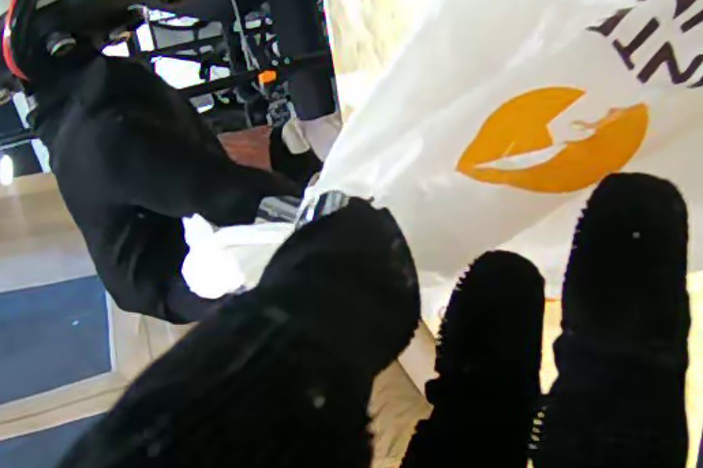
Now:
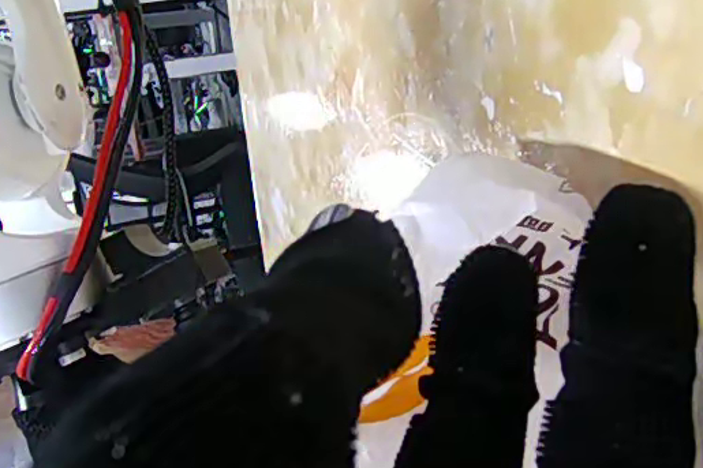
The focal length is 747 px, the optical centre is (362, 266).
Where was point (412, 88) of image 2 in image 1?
out of view
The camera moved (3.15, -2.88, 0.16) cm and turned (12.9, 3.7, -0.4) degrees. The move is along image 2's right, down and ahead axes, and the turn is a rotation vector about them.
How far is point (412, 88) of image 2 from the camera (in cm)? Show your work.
In image 1: out of view, so can't triangulate
Depth ≈ 40.1 cm
